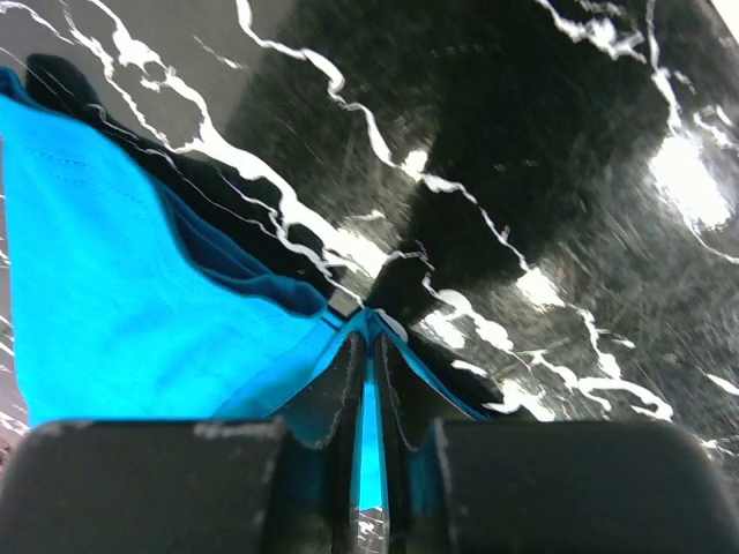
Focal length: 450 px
camera depth of pixel (x=125, y=279): 171 mm
straight-line distance pixel (x=314, y=113) to pixel (x=510, y=487): 96 mm
nearer to lens (pixel (x=405, y=159) / pixel (x=455, y=316)): Pixel (x=405, y=159)
sensor-to-pixel (x=360, y=120) distance: 105 mm
